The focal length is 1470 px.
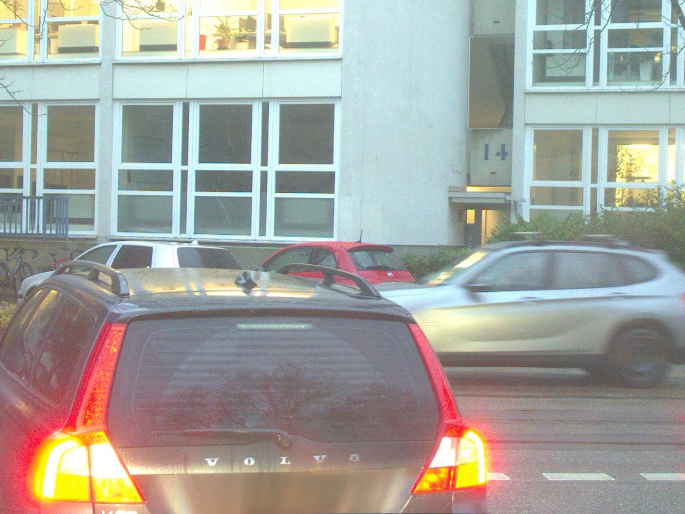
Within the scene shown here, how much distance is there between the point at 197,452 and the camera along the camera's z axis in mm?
4975

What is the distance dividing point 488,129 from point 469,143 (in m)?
0.99

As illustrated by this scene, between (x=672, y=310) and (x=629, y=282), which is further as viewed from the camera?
(x=629, y=282)

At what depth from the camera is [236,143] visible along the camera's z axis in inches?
1428

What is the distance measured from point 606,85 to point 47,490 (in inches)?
1221

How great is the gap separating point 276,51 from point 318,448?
25.5 m

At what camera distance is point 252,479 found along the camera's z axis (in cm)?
499

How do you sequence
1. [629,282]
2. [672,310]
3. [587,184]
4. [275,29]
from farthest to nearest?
[587,184] > [275,29] > [629,282] > [672,310]

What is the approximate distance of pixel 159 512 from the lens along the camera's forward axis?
4.96m

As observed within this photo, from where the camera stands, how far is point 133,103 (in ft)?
103

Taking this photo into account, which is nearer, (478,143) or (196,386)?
(196,386)

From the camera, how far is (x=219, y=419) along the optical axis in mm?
4998

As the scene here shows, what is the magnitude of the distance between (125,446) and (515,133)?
1254 inches

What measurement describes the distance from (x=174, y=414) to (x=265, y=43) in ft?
88.5

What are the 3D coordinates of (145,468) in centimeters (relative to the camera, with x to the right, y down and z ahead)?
(-65, 70, 487)

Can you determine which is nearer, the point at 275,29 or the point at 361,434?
the point at 361,434

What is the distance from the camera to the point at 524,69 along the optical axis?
40.0m

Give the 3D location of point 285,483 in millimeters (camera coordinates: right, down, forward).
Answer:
(-195, 773, 5044)

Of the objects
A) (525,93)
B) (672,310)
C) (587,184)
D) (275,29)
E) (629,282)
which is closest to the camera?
(672,310)

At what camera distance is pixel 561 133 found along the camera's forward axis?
1472 inches

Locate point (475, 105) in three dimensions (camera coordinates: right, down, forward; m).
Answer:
(3.27, -3.71, 36.17)

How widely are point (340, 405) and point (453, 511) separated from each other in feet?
1.99

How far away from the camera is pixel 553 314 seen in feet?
49.8
